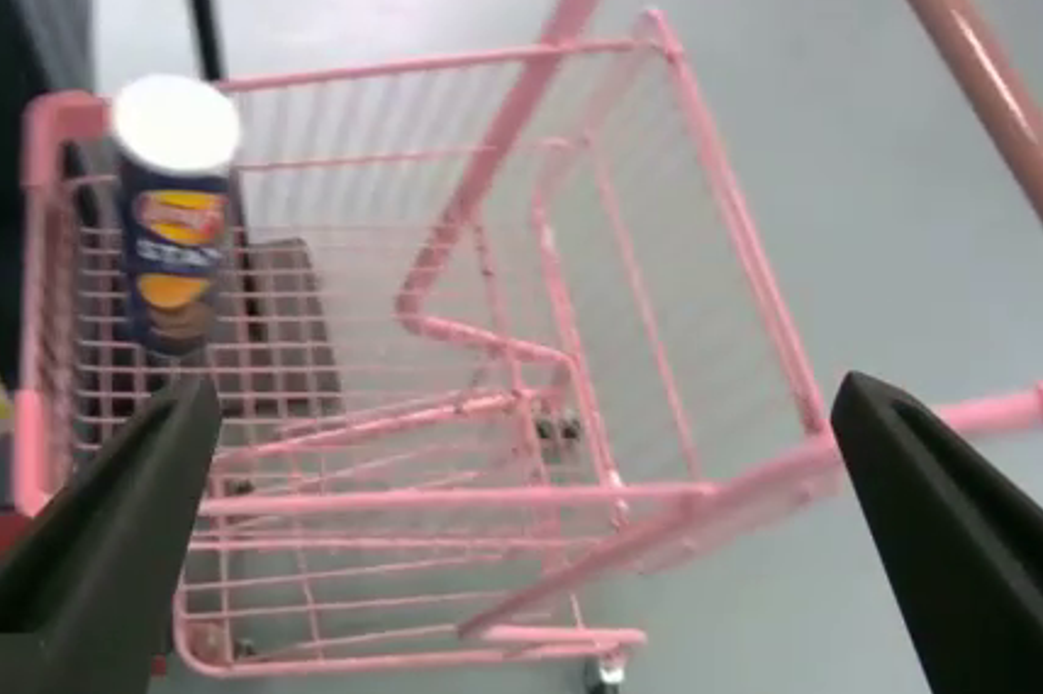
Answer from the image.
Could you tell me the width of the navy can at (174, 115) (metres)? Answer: 0.061
